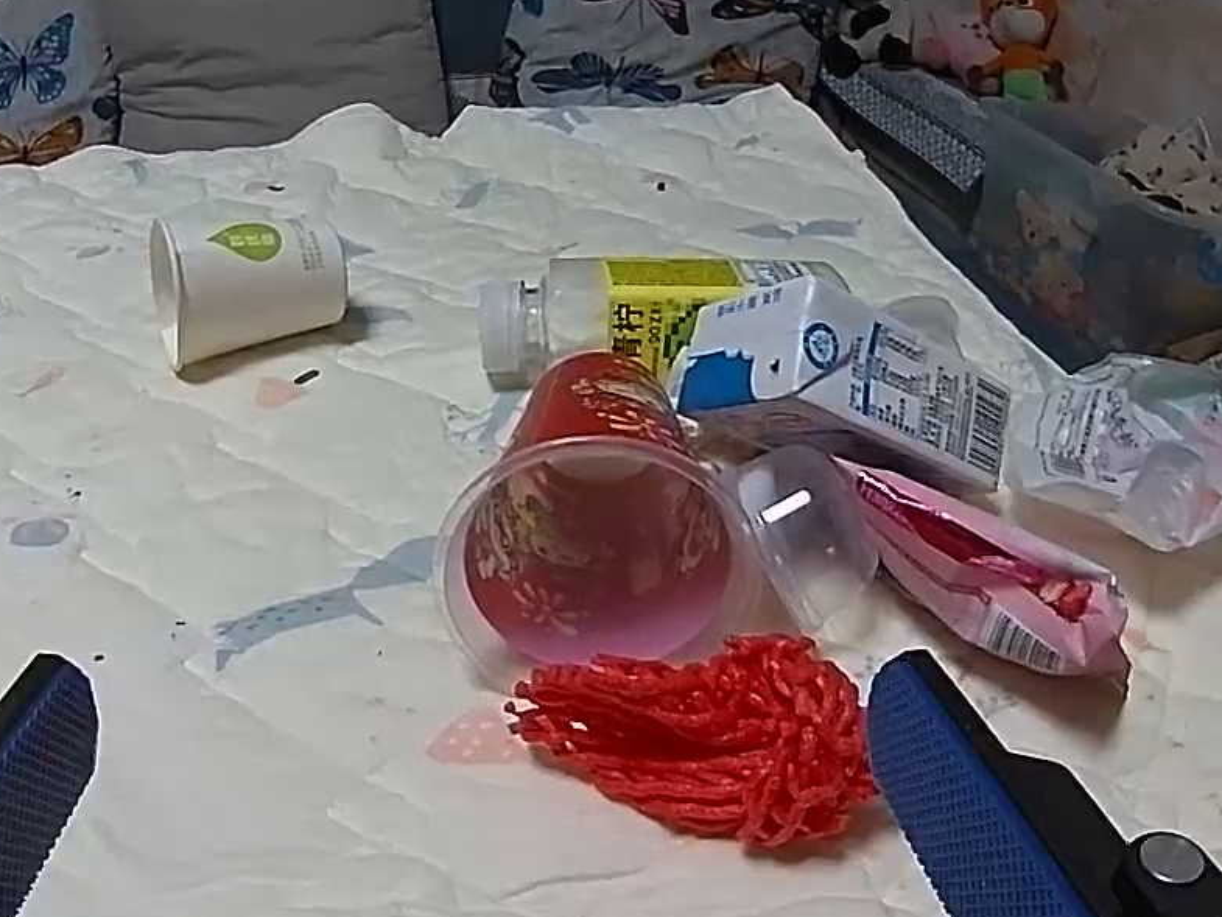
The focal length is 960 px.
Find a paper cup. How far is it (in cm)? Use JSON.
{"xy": [237, 279], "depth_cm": 41.8}
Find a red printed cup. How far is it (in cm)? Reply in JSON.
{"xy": [600, 539], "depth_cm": 30.1}
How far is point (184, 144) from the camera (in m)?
1.621
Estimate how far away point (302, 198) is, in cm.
62.6
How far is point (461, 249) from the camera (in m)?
0.558
